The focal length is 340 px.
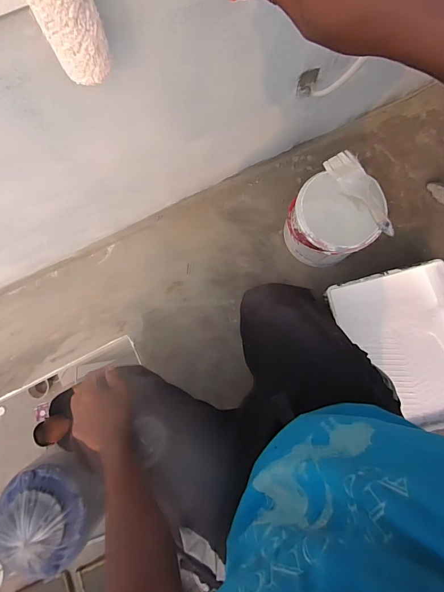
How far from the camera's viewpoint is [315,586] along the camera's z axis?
0.226 metres

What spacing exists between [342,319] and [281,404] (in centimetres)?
27.4

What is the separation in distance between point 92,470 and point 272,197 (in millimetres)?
706

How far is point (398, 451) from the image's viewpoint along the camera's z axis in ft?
0.919

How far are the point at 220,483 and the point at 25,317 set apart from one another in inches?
23.44

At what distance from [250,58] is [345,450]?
0.539 meters

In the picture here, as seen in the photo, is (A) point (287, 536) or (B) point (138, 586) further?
(B) point (138, 586)

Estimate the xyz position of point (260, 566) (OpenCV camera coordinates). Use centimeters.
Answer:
(2.7, 19.2, 27.2)

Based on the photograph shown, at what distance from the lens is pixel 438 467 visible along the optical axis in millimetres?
243

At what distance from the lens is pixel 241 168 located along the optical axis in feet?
2.790

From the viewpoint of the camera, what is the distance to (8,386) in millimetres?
807

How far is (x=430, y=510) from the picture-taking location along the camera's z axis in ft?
0.703

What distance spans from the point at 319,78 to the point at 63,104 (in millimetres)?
476

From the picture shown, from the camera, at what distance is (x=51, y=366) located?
0.824 m

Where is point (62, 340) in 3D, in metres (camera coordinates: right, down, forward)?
(-0.393, 0.101, 0.833)

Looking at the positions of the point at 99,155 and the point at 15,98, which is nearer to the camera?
the point at 15,98

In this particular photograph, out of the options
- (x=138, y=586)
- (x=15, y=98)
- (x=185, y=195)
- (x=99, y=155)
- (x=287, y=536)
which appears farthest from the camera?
(x=185, y=195)

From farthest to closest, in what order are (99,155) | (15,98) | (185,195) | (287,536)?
(185,195)
(99,155)
(15,98)
(287,536)

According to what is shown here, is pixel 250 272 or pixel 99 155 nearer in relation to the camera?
pixel 99 155

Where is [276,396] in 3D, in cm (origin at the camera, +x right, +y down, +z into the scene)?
(9.1, 16.2, 59.8)

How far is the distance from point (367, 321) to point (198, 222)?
1.506 ft

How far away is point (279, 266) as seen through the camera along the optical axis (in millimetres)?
869

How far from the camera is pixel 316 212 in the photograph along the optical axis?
83.1 centimetres
